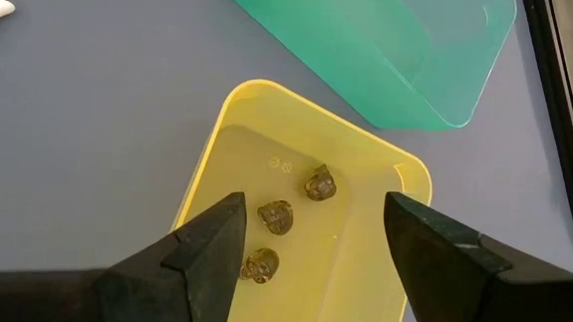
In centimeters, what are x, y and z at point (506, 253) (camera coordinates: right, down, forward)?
(4.6, 1.9, 6.8)

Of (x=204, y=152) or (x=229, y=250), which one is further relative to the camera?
(x=204, y=152)

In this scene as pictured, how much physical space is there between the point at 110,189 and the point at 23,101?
6.1 cm

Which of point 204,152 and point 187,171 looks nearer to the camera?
point 204,152

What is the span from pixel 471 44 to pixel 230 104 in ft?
0.657

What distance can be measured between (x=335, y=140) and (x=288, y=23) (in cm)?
7.8

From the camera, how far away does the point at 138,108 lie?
0.183 meters

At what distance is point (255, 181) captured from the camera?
0.207 m

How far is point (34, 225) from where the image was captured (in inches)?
6.30

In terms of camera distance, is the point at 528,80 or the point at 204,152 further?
the point at 528,80

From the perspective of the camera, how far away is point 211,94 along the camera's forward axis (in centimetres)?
20.1

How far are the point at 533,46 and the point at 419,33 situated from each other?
171 mm

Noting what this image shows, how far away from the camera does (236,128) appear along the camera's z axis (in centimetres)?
20.4

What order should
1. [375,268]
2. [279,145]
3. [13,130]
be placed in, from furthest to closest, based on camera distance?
[279,145] > [375,268] > [13,130]

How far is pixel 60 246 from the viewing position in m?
0.164

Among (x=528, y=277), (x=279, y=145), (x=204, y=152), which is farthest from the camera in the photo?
(x=279, y=145)

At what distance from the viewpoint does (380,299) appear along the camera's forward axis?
0.595 feet

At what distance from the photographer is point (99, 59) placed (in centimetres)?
17.7

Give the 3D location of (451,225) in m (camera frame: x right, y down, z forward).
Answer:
(0.042, 0.016, 0.082)

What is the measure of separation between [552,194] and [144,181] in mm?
397

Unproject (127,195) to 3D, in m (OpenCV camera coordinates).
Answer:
(-0.088, 0.019, 0.178)

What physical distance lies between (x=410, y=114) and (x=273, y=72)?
93 mm

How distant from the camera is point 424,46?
0.281 metres
